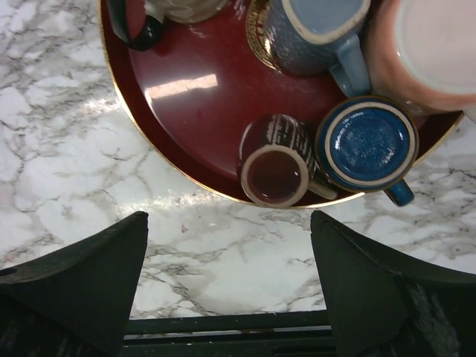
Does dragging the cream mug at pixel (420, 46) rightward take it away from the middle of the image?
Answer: yes
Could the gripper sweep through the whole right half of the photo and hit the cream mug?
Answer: yes
